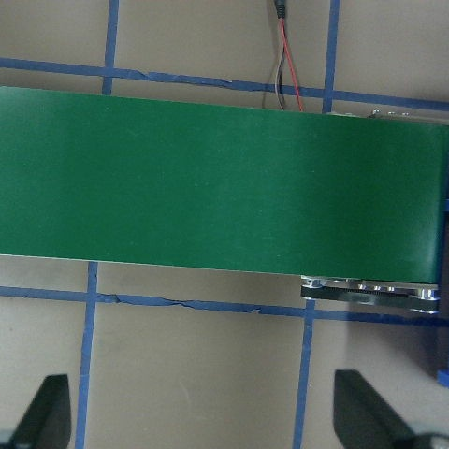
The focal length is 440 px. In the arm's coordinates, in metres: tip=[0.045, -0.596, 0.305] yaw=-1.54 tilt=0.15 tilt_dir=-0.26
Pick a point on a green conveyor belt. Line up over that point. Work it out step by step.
Green conveyor belt: at (1, 170)
Where the gripper would land: (167, 288)
Error right in the image ≈ -0.147 m
Error up in the image ≈ 0.119 m
Image right, in the arm's axes = (cos(yaw), sin(yaw)) = (cos(-1.54), sin(-1.54)) = (0.031, -1.000)
Image up, in the arm's axes = (-sin(yaw), cos(yaw)) = (1.000, 0.031)
Move = error right × image right + error up × image up = -0.147 × (0.031, -1.000) + 0.119 × (1.000, 0.031) = (0.114, 0.151) m
Target = tip + move = (0.045, -0.596) + (0.114, 0.151) = (0.159, -0.445) m
Distance to move = √(0.114² + 0.151²) = 0.189 m
Lined up already (within 0.02 m)? 0.189 ≥ 0.02, so no
